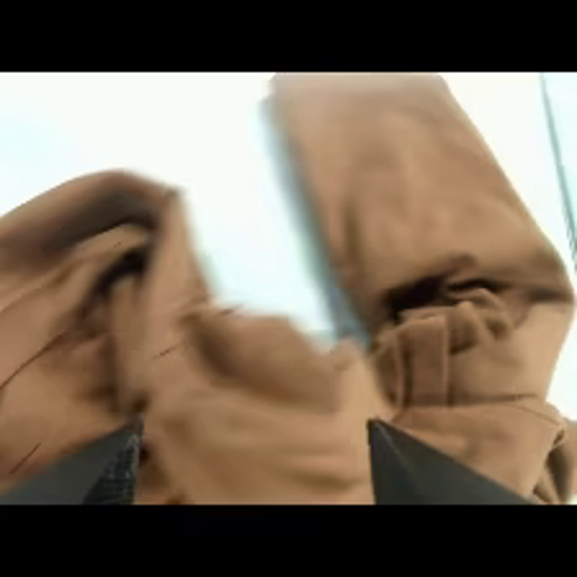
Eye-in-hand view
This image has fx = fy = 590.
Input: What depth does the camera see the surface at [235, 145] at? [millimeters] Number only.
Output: 343
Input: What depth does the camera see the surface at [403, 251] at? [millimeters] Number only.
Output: 322
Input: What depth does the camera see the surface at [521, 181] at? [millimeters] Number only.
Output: 380
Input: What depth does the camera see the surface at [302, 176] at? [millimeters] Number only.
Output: 339
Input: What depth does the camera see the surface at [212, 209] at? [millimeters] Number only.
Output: 332
